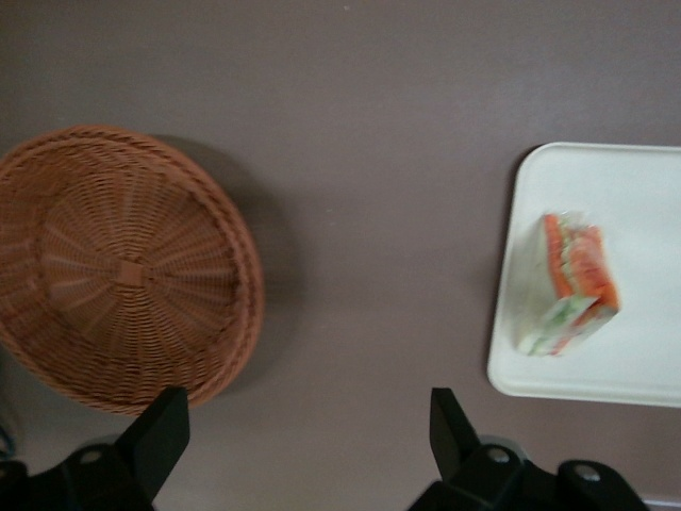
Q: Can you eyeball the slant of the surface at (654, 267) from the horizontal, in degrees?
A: 0
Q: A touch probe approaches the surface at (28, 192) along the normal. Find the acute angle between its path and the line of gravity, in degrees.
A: 60
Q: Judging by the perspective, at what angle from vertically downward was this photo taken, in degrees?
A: 15
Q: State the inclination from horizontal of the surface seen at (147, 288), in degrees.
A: 1
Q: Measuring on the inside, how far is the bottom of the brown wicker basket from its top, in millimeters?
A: 45
